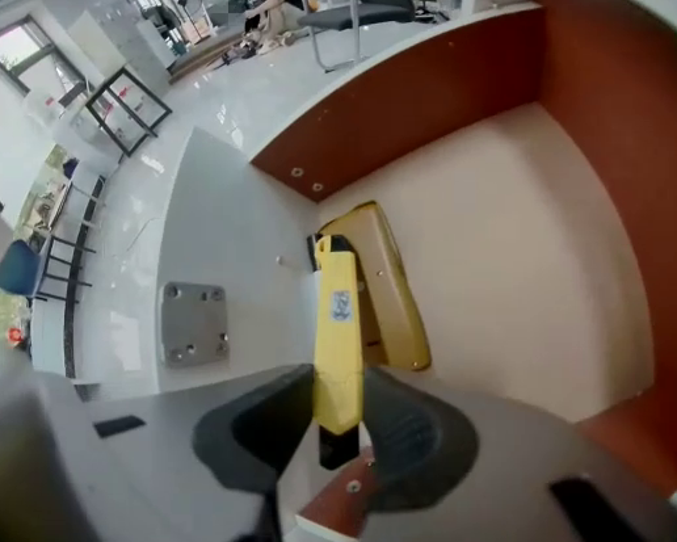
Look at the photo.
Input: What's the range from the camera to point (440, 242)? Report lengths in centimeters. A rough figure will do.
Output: It's roughly 16 cm from the lens.
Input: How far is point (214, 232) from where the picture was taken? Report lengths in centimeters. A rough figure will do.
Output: About 12 cm.
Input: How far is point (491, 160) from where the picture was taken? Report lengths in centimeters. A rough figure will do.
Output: The depth is 14 cm.
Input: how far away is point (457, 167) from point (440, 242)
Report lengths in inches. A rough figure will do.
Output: I'd say 3 in.
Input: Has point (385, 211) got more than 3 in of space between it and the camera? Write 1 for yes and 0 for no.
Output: 1
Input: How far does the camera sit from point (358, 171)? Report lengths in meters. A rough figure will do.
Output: Looks like 0.20 m.
